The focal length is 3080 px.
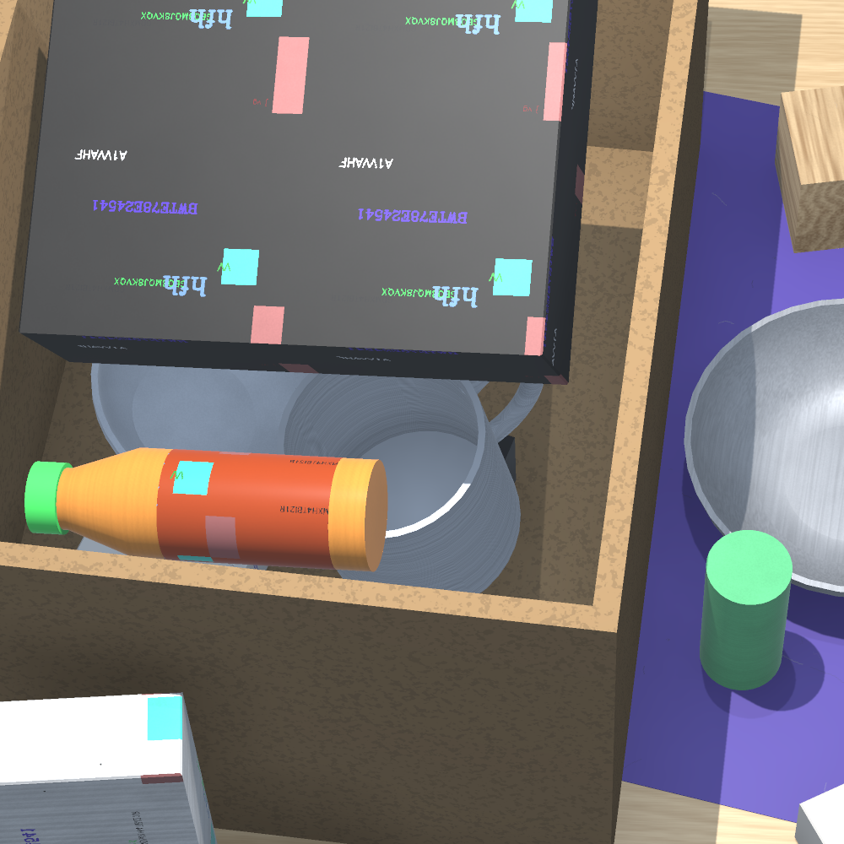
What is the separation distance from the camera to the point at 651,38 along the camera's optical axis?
1465 mm

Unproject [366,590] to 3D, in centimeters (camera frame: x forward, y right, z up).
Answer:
(116.3, -2.1, -6.4)

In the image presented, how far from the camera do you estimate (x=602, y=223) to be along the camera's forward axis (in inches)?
59.74

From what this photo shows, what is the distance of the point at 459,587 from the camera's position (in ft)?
4.44

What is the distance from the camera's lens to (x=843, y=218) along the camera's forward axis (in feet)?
4.88

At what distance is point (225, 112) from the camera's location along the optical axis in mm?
1252

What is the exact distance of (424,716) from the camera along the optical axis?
4.043 feet

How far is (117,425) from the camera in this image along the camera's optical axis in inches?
54.84

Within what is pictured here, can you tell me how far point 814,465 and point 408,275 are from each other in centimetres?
29.5

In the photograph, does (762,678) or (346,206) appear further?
(762,678)

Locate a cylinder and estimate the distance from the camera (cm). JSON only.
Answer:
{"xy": [744, 609], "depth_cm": 131.8}

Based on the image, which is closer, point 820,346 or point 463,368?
point 463,368

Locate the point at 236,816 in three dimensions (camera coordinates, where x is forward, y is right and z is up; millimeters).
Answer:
(1341, -81, -172)

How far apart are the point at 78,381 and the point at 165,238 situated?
246 millimetres

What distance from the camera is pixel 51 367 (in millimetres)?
1457

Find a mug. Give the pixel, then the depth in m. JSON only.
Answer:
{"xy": [420, 469], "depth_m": 1.395}

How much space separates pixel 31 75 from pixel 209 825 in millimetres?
340

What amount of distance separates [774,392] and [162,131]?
0.35 metres

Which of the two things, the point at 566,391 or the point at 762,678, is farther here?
the point at 566,391
